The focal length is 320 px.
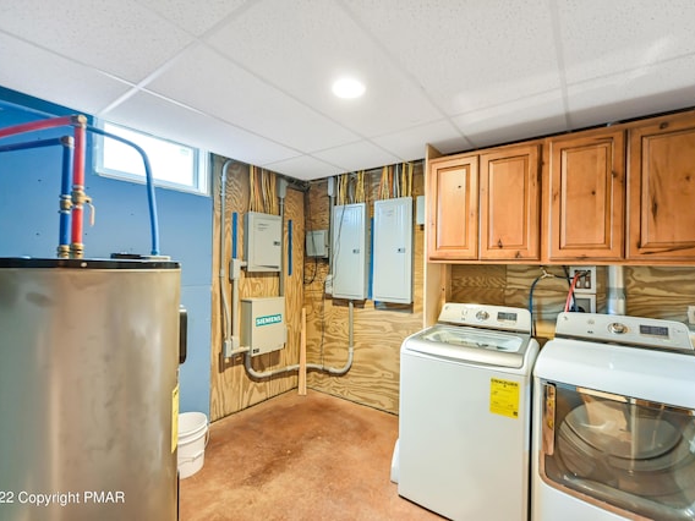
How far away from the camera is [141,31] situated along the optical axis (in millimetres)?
1237

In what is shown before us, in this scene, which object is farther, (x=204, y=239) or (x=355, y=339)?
(x=355, y=339)

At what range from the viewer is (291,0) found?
3.49 ft

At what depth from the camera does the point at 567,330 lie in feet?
6.12

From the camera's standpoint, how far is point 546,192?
6.05 ft

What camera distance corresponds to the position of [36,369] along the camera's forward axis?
784 millimetres

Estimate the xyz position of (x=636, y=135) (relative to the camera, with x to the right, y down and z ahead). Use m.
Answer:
(1.49, -0.64, 1.59)

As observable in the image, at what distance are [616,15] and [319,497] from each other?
261 centimetres

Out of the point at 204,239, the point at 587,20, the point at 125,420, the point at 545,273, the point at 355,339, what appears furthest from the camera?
the point at 355,339

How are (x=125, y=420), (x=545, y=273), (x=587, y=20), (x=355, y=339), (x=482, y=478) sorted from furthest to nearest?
(x=355, y=339) > (x=545, y=273) > (x=482, y=478) > (x=587, y=20) > (x=125, y=420)

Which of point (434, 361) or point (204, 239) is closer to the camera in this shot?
point (434, 361)

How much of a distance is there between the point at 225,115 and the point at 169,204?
35.8 inches

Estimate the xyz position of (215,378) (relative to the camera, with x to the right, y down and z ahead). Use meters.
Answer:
(-1.09, 0.99, 2.74)

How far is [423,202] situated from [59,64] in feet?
7.41

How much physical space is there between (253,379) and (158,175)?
6.26 ft

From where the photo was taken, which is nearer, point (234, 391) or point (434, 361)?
point (434, 361)

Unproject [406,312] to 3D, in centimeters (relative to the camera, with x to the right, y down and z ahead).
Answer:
(53, 46, 282)

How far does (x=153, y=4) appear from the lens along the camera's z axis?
110cm

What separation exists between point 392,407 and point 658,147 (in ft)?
8.47

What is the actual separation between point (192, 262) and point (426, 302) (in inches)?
71.7

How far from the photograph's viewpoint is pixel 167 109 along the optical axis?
6.09 ft

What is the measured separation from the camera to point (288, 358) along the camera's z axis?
3.34 m

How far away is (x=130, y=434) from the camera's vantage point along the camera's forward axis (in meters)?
0.88
